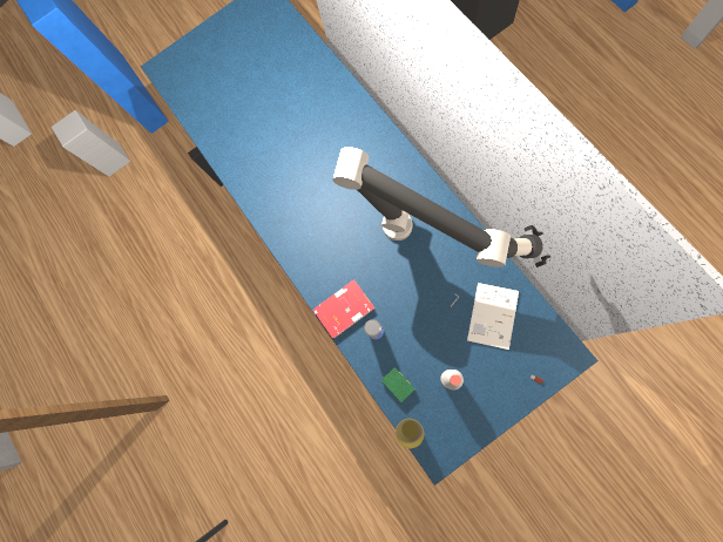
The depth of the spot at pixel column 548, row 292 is 2.07 m.
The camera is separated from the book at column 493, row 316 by 1.56 m.
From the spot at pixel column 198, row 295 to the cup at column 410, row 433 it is 1.48 m.
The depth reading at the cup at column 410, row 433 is 1.52 m.
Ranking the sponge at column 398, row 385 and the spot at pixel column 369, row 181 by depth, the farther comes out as the sponge at column 398, row 385.
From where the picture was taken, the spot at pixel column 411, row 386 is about 1.52 m away.
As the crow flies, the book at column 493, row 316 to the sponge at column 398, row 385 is 0.39 m.
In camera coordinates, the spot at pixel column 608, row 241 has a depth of 1.37 m.
